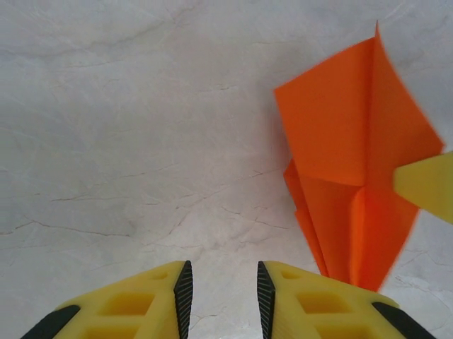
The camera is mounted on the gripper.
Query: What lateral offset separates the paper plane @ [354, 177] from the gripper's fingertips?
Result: Right: 89 mm
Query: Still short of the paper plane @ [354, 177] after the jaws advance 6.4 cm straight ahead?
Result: Yep
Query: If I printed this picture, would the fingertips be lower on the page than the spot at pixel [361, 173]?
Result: Yep
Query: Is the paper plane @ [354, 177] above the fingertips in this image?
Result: Yep
